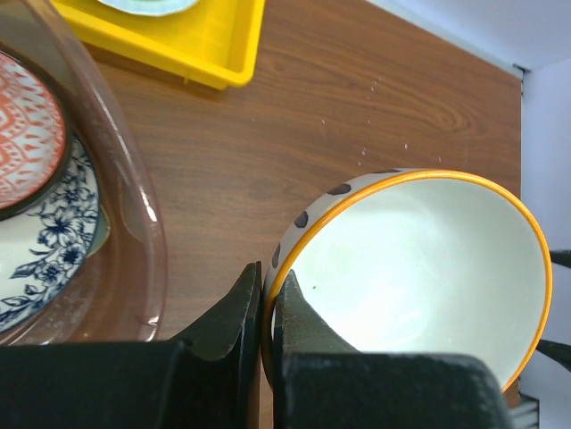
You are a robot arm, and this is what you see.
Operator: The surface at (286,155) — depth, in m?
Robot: Around 0.474 m
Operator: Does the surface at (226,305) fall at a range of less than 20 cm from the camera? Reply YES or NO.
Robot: YES
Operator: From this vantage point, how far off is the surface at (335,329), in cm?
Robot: Around 16.4 cm
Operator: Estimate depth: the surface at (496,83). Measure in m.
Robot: Around 0.722 m
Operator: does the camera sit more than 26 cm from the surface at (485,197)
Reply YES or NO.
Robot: NO
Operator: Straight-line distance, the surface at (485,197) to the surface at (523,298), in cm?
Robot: Around 5.0 cm
